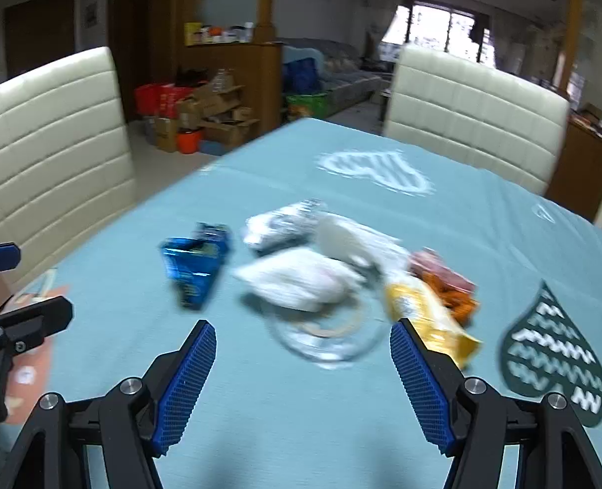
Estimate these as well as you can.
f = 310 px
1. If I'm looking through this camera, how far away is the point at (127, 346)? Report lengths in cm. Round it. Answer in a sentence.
The point at (127, 346) appears at a camera distance of 18 centimetres.
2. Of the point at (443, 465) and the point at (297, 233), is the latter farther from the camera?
yes
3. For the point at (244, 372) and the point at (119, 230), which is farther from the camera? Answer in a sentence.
Comparing the point at (119, 230) and the point at (244, 372), the more distant object is the point at (119, 230).
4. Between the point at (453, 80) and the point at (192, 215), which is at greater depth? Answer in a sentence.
Looking at the point at (453, 80) and the point at (192, 215), the one further back is the point at (453, 80).
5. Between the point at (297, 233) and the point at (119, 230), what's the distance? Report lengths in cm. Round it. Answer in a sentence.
The actual distance between the point at (297, 233) and the point at (119, 230) is close to 19 centimetres.
